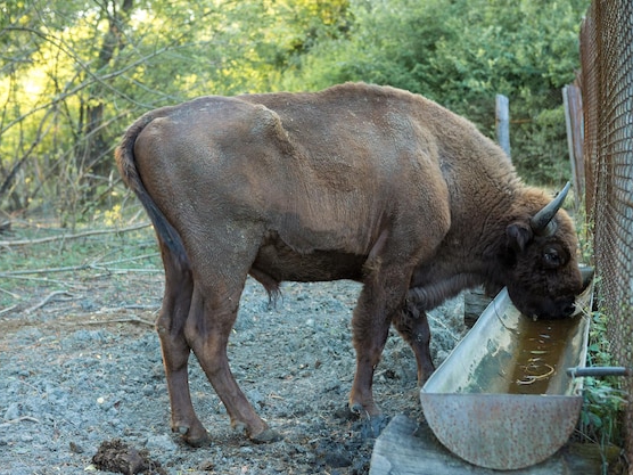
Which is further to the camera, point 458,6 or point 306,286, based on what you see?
point 458,6

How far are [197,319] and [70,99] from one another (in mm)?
10890

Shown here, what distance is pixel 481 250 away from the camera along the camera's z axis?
626 cm

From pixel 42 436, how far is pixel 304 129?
2.58 m

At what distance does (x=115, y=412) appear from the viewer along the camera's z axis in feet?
18.3

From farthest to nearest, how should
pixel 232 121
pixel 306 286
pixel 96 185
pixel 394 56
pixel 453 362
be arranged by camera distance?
pixel 394 56 > pixel 96 185 > pixel 306 286 > pixel 232 121 > pixel 453 362

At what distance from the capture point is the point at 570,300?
20.8ft

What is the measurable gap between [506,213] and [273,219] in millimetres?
1952

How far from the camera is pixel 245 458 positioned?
4.91 m

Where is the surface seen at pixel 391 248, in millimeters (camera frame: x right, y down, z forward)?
(522, 80, 5704)

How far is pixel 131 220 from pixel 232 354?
564cm

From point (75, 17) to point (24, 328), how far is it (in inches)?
199

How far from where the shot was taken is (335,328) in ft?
24.8

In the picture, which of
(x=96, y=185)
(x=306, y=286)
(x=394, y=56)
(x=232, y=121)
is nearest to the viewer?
(x=232, y=121)

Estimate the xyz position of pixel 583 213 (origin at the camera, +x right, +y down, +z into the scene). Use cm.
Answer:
(290, -26, 881)

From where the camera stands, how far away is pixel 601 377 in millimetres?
3870

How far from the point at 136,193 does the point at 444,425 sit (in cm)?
263

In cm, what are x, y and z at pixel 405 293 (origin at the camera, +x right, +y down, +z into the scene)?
(64, 40, 582)

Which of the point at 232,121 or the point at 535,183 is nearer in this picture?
the point at 232,121

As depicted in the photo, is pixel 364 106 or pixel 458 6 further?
pixel 458 6

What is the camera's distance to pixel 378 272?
18.8 ft

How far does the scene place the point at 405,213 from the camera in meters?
5.66

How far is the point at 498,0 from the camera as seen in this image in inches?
673
